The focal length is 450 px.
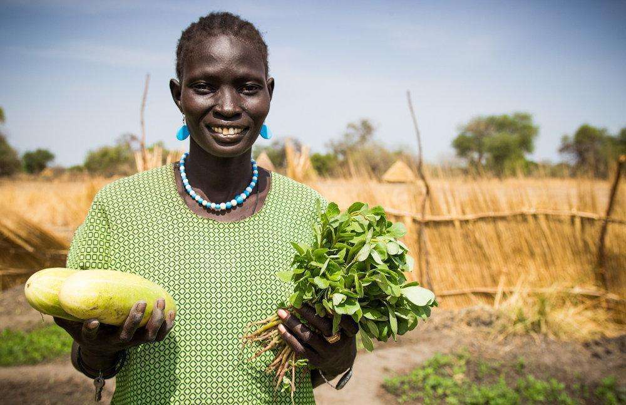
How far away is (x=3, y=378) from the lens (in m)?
4.92

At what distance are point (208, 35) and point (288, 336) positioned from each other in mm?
1138

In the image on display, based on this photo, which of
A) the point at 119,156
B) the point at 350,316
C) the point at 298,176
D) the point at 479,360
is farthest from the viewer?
the point at 119,156

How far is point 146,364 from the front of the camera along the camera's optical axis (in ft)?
5.15

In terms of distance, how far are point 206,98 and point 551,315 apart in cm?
643

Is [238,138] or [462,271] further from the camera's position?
[462,271]

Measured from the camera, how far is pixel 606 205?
6801 mm

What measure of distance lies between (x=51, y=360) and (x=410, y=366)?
174 inches

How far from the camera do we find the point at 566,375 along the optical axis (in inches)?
213

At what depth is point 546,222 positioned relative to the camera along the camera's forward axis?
7.05m

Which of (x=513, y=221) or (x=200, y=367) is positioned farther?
(x=513, y=221)

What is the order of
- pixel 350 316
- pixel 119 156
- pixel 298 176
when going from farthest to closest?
pixel 119 156 → pixel 298 176 → pixel 350 316

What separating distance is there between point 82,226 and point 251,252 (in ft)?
2.00

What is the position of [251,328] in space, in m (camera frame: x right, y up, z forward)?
(-0.22, -0.45, 1.63)

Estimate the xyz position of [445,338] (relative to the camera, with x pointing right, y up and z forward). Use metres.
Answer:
(1.93, -1.97, 6.62)

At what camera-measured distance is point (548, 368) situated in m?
5.56

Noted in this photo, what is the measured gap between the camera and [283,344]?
1.64m

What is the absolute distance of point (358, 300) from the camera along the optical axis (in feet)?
5.08

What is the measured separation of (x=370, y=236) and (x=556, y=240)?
6.54 m

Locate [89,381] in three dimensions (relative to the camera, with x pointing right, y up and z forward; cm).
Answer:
(-238, -190, 482)

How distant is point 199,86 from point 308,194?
0.63 meters

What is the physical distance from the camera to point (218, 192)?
1846mm
